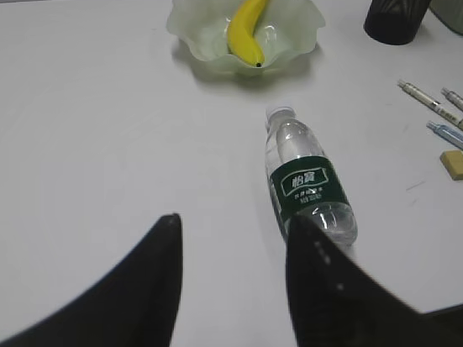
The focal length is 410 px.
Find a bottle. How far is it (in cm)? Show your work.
Position in the image: (305, 186)
Opposite edges: (270, 187), (333, 169)
Size in the image = √((333 − 270)² + (187 − 169)²) = 66 px
True size ≈ 6.4 cm
Distance from the camera = focal length × true size / size in the image = 410 × 6.4 / 66 = 39.8 cm
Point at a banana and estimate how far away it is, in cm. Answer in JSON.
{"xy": [244, 45], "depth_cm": 52.5}
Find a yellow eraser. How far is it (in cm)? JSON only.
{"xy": [455, 161], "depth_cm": 45.8}
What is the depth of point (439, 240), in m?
0.404
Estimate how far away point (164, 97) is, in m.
0.519
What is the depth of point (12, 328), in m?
0.329
